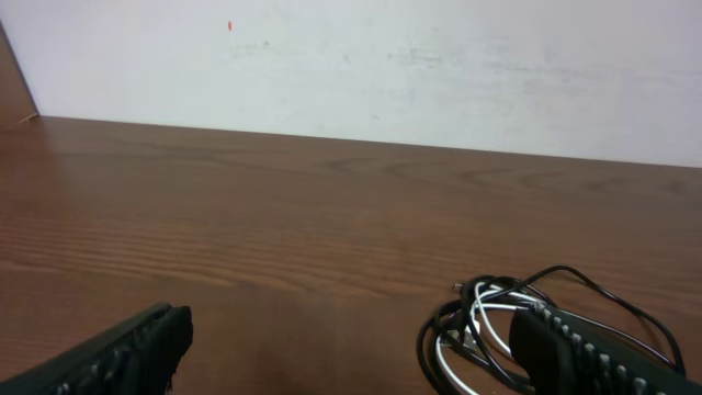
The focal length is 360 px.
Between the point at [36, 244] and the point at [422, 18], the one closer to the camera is the point at [36, 244].
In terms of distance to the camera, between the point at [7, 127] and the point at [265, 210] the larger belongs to the point at [7, 127].
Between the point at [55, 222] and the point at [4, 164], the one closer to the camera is the point at [55, 222].
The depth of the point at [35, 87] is 0.55 metres.
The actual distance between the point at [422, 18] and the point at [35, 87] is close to 0.59 metres.
